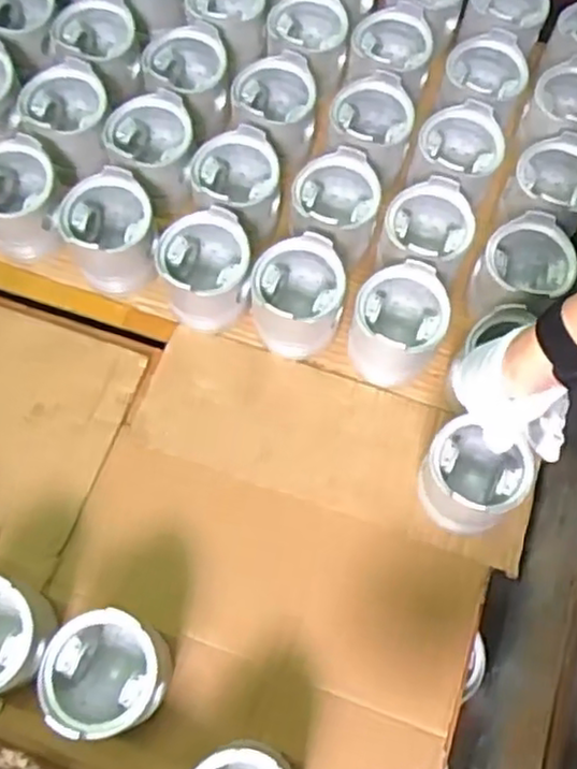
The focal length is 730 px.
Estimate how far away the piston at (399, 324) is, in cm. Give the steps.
Edges: (399, 263), (399, 386)
Real size ≈ 11.5 cm
Size in pixels = 386 − 263 = 123 px
Depth = focal length × real size / size in pixels = 730 × 11.5 / 123 = 68.3 cm
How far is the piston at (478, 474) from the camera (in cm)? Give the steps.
Edges: (480, 423), (438, 525)
Real size ≈ 9.3 cm
Size in pixels = √((480 − 438)² + (525 − 423)²) = 110 px
Depth = focal length × real size / size in pixels = 730 × 9.3 / 110 = 61.7 cm
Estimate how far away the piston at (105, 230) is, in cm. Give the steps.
Edges: (108, 166), (108, 294)
Real size ≈ 12.5 cm
Size in pixels = 294 − 166 = 128 px
Depth = focal length × real size / size in pixels = 730 × 12.5 / 128 = 71.3 cm
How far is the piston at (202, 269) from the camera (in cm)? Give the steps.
Edges: (209, 208), (208, 332)
Real size ≈ 11.9 cm
Size in pixels = √((209 − 208)² + (332 − 208)²) = 124 px
Depth = focal length × real size / size in pixels = 730 × 11.9 / 124 = 70.1 cm
